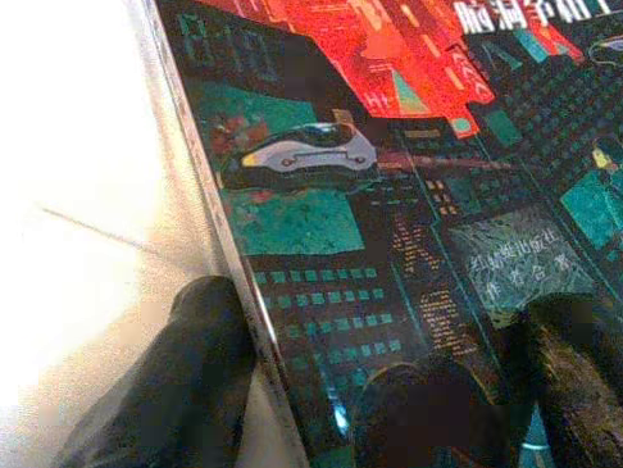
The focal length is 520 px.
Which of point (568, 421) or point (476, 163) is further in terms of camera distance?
point (476, 163)

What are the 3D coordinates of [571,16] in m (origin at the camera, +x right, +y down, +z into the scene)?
(0.071, -0.060, 0.141)

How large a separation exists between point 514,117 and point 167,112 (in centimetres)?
7.8

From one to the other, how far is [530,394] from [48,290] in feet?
0.288

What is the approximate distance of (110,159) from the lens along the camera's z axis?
11.0 cm

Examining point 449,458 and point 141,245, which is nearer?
point 449,458

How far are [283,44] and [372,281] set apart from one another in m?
0.051

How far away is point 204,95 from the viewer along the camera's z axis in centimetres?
9.6

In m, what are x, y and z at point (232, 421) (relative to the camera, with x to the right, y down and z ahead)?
(-0.012, 0.029, 0.079)

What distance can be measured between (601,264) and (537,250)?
0.017 metres

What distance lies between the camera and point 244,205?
88 mm

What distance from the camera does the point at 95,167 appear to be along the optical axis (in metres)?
0.109

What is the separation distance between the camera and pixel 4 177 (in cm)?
10.5

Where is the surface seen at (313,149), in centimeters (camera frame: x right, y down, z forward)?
(0.0, -1.5, 9.7)

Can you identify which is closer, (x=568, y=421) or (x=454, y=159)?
(x=568, y=421)

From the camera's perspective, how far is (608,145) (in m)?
0.125

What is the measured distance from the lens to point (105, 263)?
10.2 cm

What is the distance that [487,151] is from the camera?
11.2 cm

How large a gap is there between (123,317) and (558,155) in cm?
10.0

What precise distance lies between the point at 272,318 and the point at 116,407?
0.025 metres

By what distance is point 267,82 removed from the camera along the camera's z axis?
10.0cm
